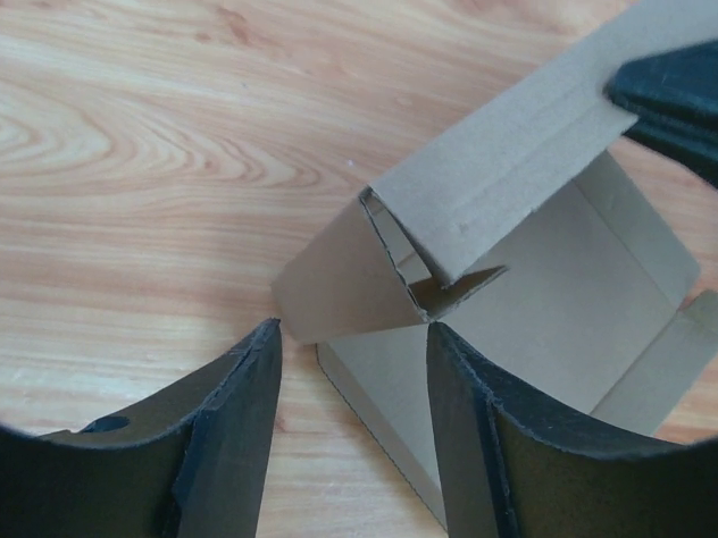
**Question:** What distance is the surface at <700, 236> from the camera at? Reply in plain English.
**Answer:** 33.5 centimeters from the camera.

**Question:** Estimate the camera's range to the surface at <284, 95>. Reply in plain English.
**Answer:** I'd say 26.6 centimeters.

**Question:** Of the two, the surface at <487, 57> and the surface at <164, 257>, which one is farther back? Reply in plain English.
**Answer:** The surface at <487, 57> sits farther back.

**Question:** Give me the depth of the surface at <450, 482>. Reply in plain English.
**Answer:** Looks like 10.9 centimeters.

**Question:** Is the surface at <447, 176> at a shallower depth than the surface at <282, 246>? Return a boolean.
**Answer:** true

